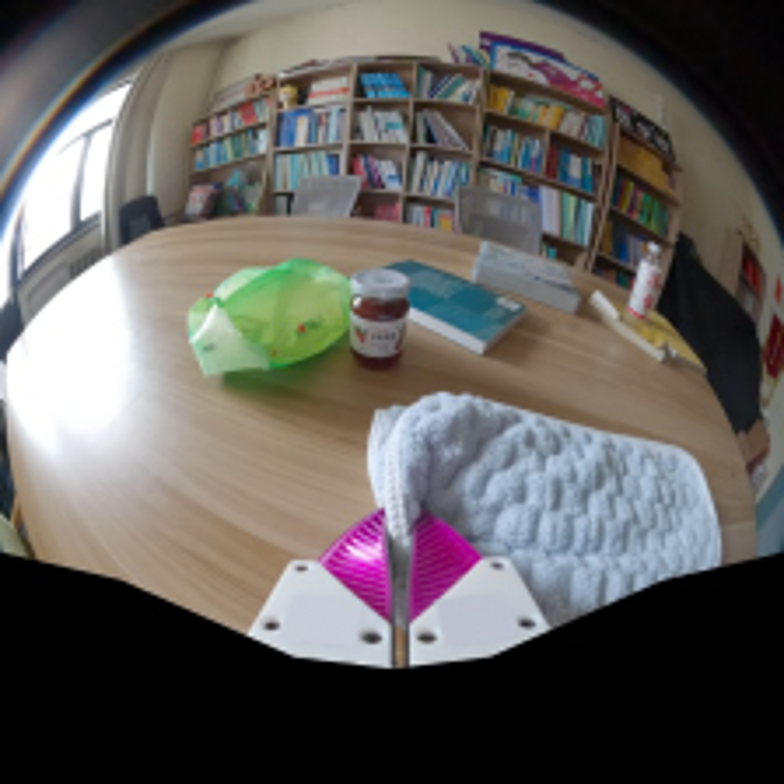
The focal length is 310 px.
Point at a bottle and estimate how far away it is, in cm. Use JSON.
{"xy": [379, 299], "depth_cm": 27.2}
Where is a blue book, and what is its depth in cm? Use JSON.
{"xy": [474, 316], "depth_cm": 39.7}
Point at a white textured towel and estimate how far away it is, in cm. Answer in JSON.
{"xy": [596, 498], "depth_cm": 18.2}
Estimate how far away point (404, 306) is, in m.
0.285
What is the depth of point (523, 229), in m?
1.239
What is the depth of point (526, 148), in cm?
124.4
